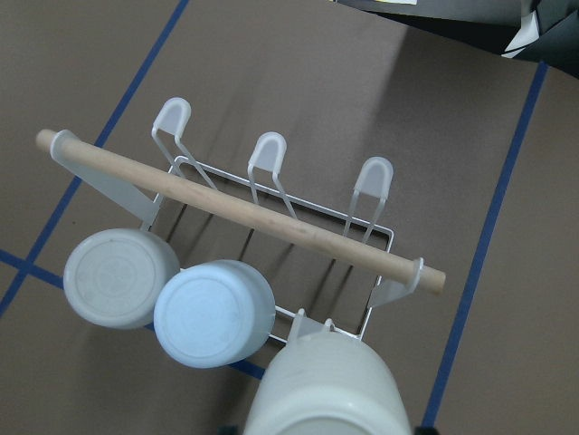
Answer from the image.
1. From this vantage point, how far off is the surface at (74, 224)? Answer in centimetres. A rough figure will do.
Seen from the camera, the surface at (74, 224) lies at a depth of 42 cm.
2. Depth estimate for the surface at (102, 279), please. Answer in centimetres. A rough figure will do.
Measured from the camera, the surface at (102, 279) is 24 cm away.
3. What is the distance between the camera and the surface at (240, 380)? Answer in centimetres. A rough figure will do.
The range from the camera to the surface at (240, 380) is 37 cm.
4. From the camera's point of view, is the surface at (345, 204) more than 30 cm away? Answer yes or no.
yes
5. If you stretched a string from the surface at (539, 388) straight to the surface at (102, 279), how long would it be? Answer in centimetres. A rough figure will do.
The 3D distance between the surface at (539, 388) and the surface at (102, 279) comes to 37 cm.
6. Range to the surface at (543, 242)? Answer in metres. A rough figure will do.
In this image, the depth of the surface at (543, 242) is roughly 0.40 m.
